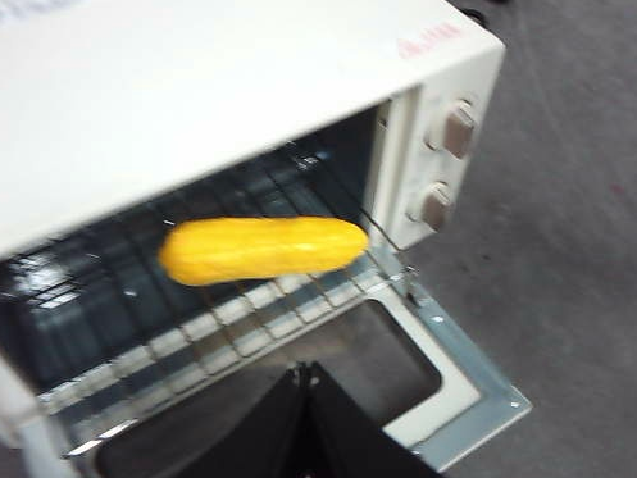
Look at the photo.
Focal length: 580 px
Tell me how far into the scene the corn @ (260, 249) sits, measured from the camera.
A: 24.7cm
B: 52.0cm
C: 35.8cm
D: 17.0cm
C
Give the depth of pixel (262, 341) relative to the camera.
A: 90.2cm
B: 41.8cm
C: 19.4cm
B
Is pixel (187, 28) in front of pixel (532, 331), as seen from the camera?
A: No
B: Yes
B
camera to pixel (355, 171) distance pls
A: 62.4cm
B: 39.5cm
B
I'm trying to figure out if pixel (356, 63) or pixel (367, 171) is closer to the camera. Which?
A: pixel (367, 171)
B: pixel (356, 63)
B
